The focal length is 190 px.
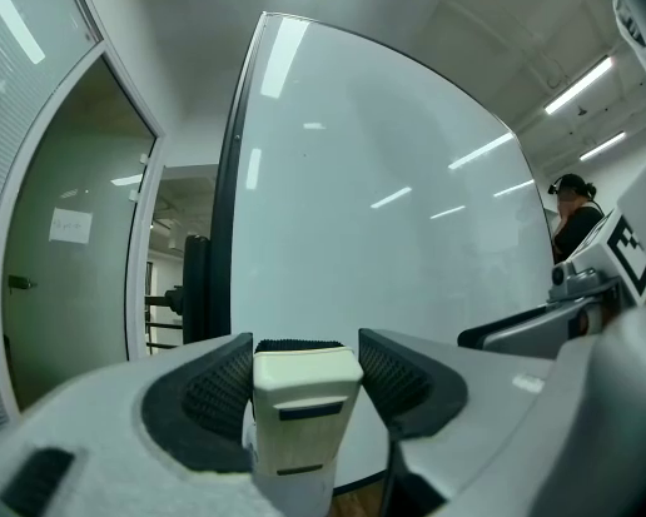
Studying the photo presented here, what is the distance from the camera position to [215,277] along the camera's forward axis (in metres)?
0.145

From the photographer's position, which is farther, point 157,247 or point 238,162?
point 157,247

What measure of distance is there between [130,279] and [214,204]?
4.801 feet

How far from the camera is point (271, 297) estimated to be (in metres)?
0.163

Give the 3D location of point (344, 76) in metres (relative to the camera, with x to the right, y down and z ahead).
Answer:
(0.046, -0.301, 0.238)

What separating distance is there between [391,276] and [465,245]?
0.162 metres

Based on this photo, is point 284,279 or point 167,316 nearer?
point 284,279

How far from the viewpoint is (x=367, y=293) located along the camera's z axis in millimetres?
197

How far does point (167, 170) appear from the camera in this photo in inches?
49.01

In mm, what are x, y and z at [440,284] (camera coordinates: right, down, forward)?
(156, 36, 237)

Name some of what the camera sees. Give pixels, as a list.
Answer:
- eraser (299, 421)

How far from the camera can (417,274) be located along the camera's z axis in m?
0.224

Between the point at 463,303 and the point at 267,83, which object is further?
the point at 463,303

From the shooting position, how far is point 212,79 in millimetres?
1308

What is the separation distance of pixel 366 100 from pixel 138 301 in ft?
5.389

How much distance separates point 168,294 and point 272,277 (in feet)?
0.304

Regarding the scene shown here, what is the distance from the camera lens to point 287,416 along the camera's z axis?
0.214 ft

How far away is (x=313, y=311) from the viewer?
0.175m
